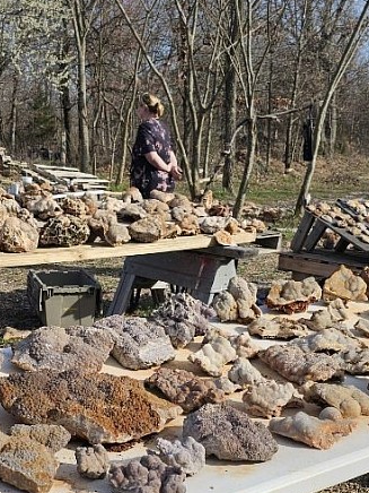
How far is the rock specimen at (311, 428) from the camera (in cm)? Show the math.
Endpoints: (269, 422), (347, 435)
True span ~ 21.6 cm
Span in the image = sqrt((347 - 269)**2 + (435 - 422)**2) = 79 px
Focal length ~ 670 px
Distance from the camera = focal length * true span / span in the image = 670 * 21.6 / 79 = 183.2 cm
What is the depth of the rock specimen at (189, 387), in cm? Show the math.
Endpoints: (150, 375), (223, 403)
True span ~ 23.6 cm
Span in the image = sqrt((223 - 150)**2 + (403 - 375)**2) = 78 px
Distance from the camera = focal length * true span / span in the image = 670 * 23.6 / 78 = 202.7 cm
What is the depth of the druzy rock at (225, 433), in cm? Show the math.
Endpoints: (185, 418), (275, 455)
True span ~ 25.0 cm
Span in the image = sqrt((275 - 185)**2 + (455 - 418)**2) = 97 px
Distance from the camera = focal length * true span / span in the image = 670 * 25.0 / 97 = 172.7 cm
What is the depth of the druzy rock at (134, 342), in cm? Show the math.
Endpoints: (94, 324), (175, 355)
True span ~ 29.9 cm
Span in the image = sqrt((175 - 94)**2 + (355 - 324)**2) = 87 px
Distance from the camera = focal length * true span / span in the image = 670 * 29.9 / 87 = 230.3 cm
